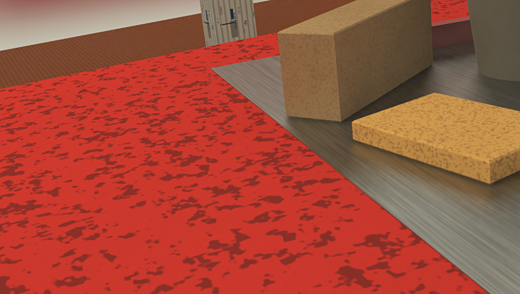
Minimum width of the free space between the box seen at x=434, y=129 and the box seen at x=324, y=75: 0.024 m
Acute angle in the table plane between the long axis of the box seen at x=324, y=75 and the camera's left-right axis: 54 degrees
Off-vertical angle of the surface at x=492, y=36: 8 degrees
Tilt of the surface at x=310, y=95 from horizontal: 90 degrees
